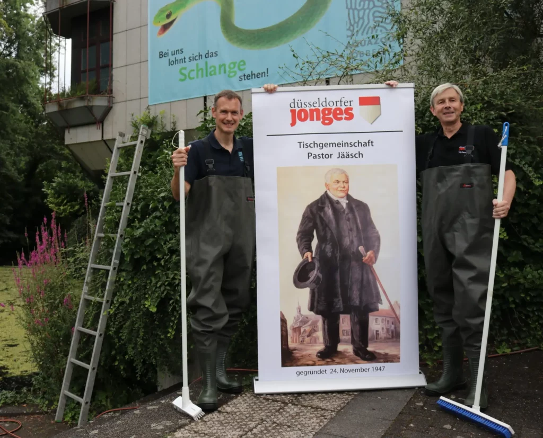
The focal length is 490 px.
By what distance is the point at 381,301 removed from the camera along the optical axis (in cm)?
317

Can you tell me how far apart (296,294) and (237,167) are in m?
0.90

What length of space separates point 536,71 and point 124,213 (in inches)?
148

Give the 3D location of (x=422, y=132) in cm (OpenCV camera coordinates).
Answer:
(121, -70, 389)

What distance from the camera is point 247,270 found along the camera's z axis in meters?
3.15

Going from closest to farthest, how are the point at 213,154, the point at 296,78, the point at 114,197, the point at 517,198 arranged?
the point at 213,154 → the point at 517,198 → the point at 114,197 → the point at 296,78

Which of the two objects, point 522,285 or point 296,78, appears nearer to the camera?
point 522,285

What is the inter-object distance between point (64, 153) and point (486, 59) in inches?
685

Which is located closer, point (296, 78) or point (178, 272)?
point (178, 272)

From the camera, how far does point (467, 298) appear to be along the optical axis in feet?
9.15

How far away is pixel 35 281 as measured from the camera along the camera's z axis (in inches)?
197

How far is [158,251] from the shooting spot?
3.88 meters

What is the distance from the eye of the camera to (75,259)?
5.30 metres

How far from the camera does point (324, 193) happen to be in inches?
126

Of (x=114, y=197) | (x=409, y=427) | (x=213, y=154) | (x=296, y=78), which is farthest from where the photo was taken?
(x=296, y=78)

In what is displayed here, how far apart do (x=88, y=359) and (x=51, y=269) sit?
3.30 ft

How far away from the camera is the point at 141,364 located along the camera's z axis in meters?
4.18

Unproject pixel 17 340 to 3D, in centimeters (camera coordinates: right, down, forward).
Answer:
(-348, 167, 665)

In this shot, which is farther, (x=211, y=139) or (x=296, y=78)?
(x=296, y=78)

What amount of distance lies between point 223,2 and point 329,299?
676 centimetres

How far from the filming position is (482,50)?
14.7ft

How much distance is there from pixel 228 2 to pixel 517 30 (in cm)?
523

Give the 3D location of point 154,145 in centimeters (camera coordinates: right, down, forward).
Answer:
(-224, -141, 931)
